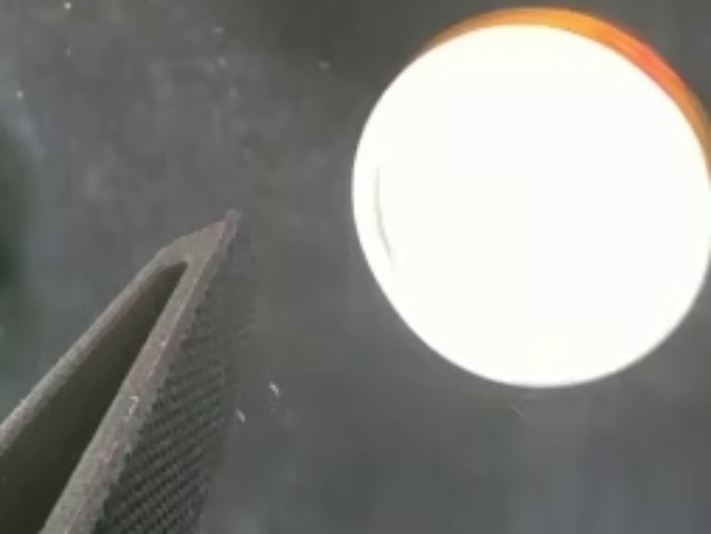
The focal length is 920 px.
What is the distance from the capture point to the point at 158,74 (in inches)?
10.36

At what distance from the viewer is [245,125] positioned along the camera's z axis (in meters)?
0.259

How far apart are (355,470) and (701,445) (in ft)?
0.337

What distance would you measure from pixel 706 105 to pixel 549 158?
94 mm

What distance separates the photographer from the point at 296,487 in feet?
0.938

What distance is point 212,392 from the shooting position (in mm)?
109

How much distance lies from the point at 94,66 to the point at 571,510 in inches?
7.22

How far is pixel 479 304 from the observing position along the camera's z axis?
157 mm

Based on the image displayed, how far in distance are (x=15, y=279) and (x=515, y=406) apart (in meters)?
0.155

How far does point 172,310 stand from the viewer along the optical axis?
0.349ft

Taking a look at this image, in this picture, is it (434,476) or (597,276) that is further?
(434,476)

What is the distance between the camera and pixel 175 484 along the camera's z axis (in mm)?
98

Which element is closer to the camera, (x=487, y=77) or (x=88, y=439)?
(x=88, y=439)

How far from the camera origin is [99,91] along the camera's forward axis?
0.270 meters

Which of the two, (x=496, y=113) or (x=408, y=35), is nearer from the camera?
(x=496, y=113)

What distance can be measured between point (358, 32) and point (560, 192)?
0.366ft

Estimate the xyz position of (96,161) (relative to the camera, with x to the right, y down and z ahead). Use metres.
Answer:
(-0.071, -0.029, 0.276)

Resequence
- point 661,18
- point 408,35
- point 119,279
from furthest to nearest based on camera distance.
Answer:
point 119,279
point 408,35
point 661,18

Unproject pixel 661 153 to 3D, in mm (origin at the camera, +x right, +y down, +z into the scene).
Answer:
(49, -18, 141)

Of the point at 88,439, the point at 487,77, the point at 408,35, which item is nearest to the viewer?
the point at 88,439

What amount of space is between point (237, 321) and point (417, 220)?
0.157 ft

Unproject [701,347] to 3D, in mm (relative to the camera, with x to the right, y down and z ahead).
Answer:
(93, 22, 234)

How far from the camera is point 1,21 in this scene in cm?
27.3
